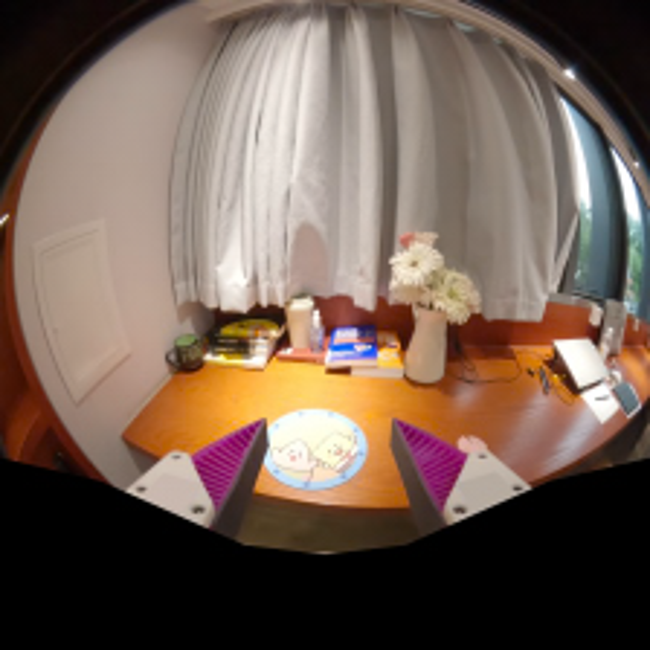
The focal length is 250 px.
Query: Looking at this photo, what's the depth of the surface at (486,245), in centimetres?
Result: around 59.4 cm
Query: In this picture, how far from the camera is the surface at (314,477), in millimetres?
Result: around 412 mm
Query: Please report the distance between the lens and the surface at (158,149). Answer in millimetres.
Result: around 463 mm
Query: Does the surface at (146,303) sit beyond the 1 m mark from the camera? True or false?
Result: false
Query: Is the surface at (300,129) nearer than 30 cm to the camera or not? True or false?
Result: false
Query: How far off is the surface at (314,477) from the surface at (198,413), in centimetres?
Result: around 33.9 cm
